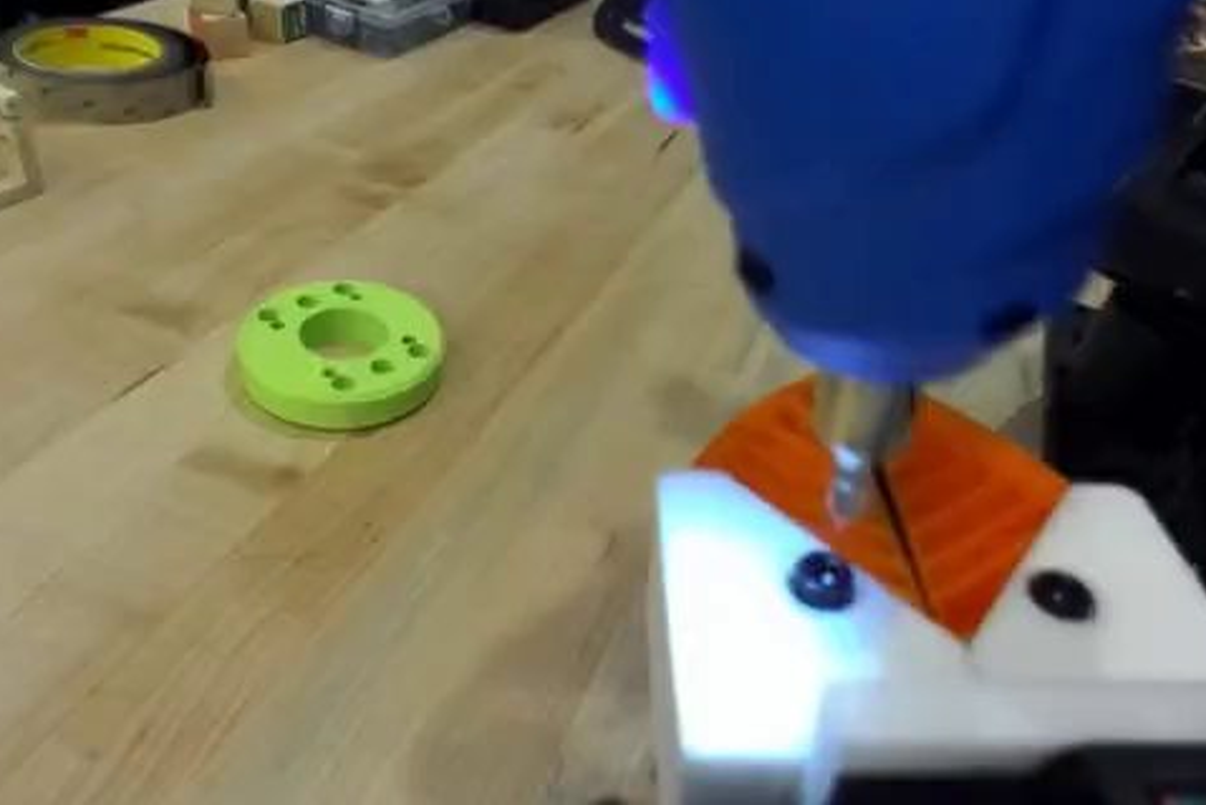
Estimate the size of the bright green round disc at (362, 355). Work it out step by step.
True span ≈ 8.4 cm
Endpoints: (238, 355), (442, 355)
Span in the image = 442 - 238 = 204 px
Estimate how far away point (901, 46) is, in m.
0.07
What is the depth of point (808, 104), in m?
0.08
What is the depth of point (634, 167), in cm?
63.4
